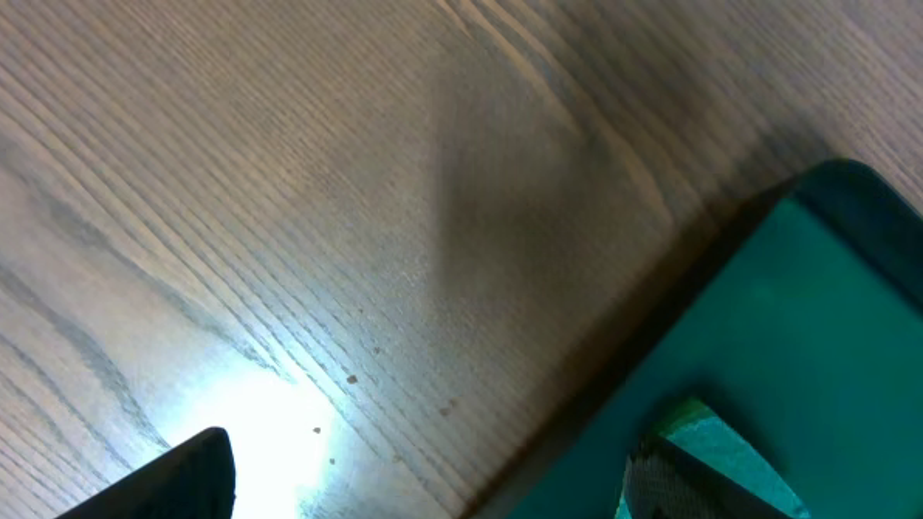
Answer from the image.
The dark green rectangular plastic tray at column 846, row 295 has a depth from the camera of 24.9 centimetres.
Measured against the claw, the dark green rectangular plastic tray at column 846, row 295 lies right.
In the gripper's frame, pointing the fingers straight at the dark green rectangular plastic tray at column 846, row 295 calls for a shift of 20.8 centimetres right and 4.4 centimetres down.
